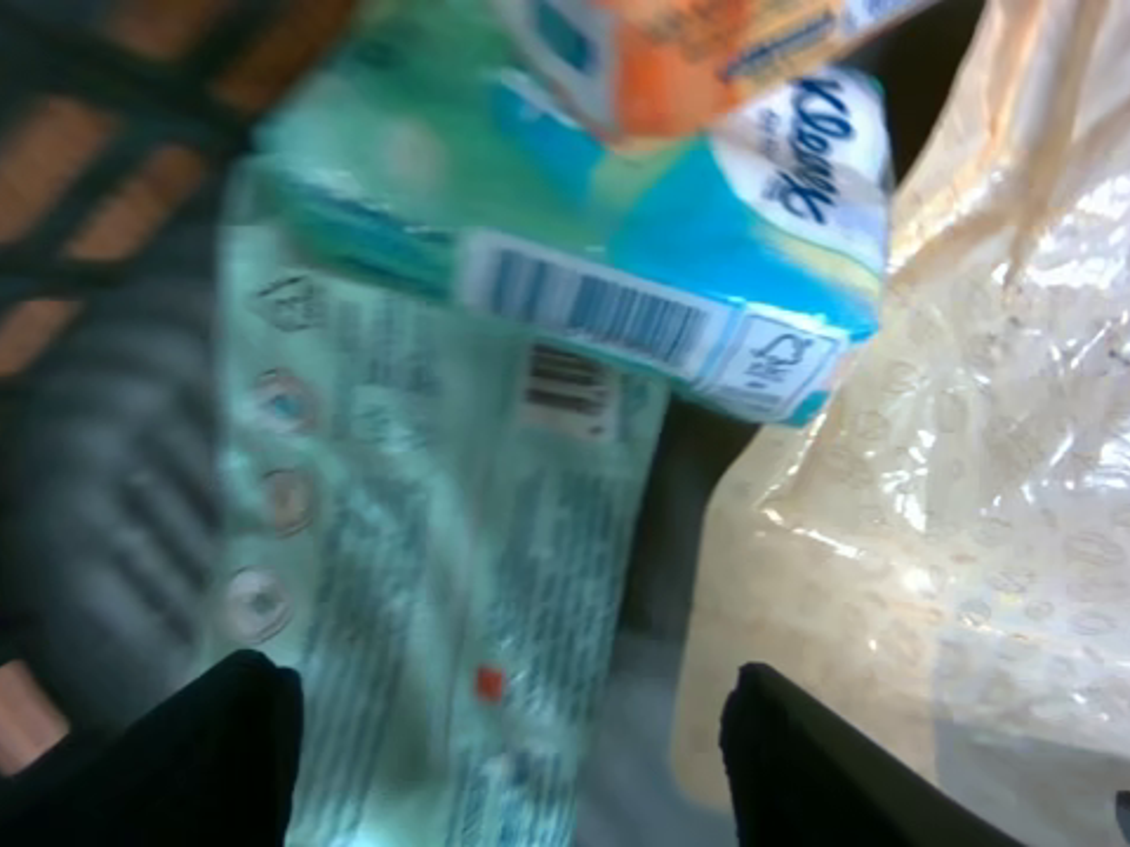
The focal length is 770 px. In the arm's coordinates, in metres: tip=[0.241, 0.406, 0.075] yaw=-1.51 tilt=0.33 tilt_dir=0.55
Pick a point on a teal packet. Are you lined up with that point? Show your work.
Teal packet: at (436, 455)
Going straight down, the gripper lands at: (527, 602)
Error right in the picture ≈ -0.016 m
Error up in the picture ≈ 0.023 m
Picture right, in the arm's axes = (cos(yaw), sin(yaw)) = (cos(-1.51), sin(-1.51)) = (0.061, -0.998)
Picture up, in the arm's axes = (-sin(yaw), cos(yaw)) = (0.998, 0.061)
Move = error right * picture right + error up * picture up = -0.016 * (0.061, -0.998) + 0.023 * (0.998, 0.061) = (0.022, 0.017) m
Target = tip + move = (0.241, 0.406) + (0.022, 0.017) = (0.263, 0.423) m
Length of the move = sqrt(0.022^2 + 0.017^2) = 0.028 m
Lined up (within 0.02 m)? 0.028 >= 0.02, so no
